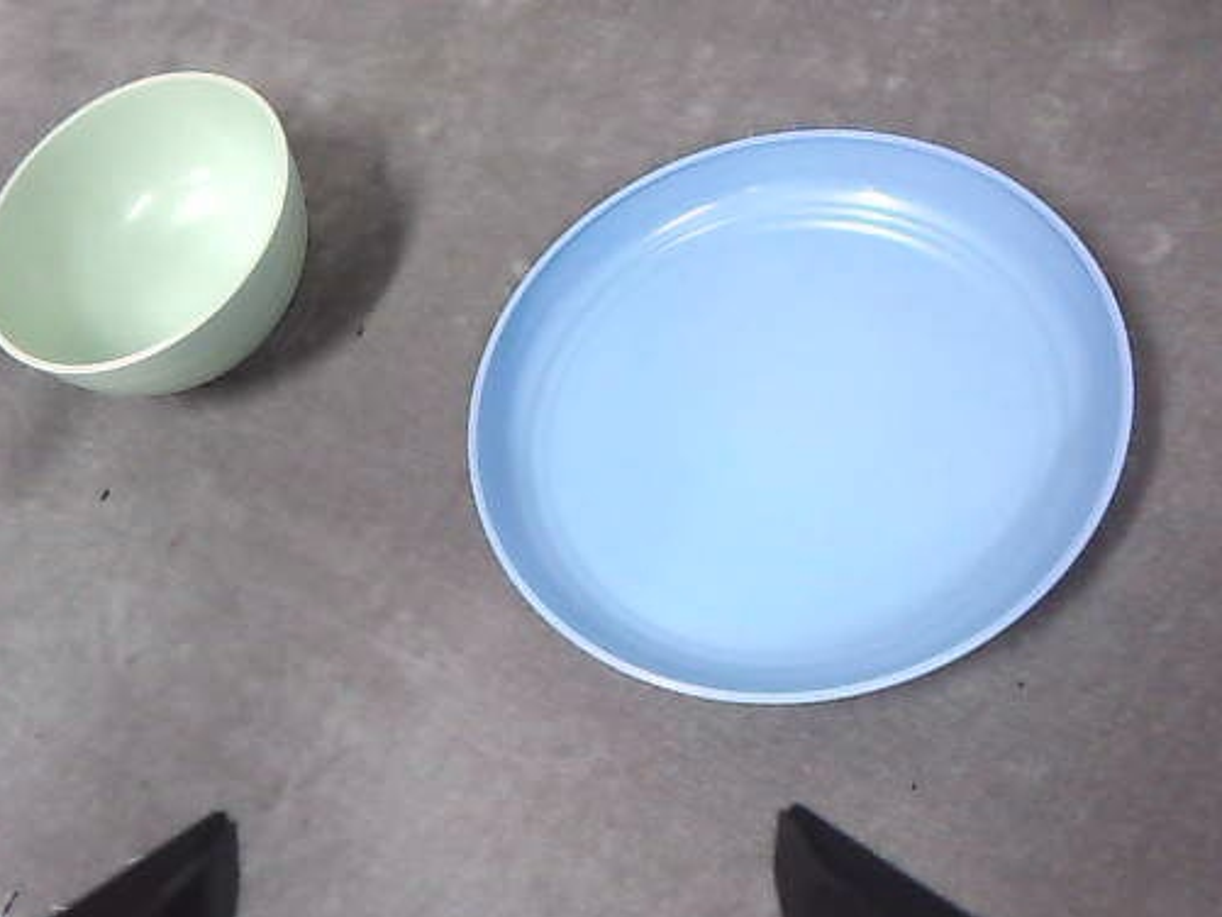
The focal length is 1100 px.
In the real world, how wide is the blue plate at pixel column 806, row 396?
About 0.200m.

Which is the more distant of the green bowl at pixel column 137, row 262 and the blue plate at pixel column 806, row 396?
The green bowl.

